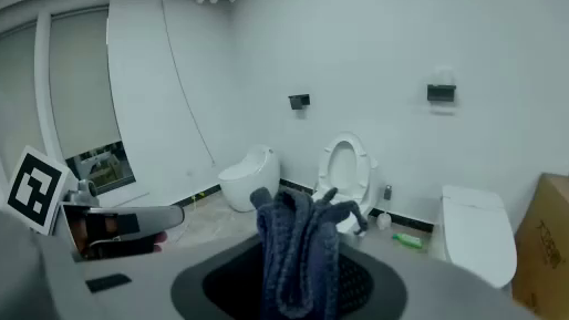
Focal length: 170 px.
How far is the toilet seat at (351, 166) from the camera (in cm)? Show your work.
True size: about 34.6 cm
Edges: (320, 163), (370, 169)
Apparent size = sqrt((370 - 320)^2 + (169 - 163)^2) = 50 px
Distance from the camera = focal length * true size / apparent size = 170 * 34.6 / 50 = 117.6 cm
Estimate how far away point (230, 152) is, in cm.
226.4
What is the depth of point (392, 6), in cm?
81.6
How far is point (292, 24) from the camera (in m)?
1.389
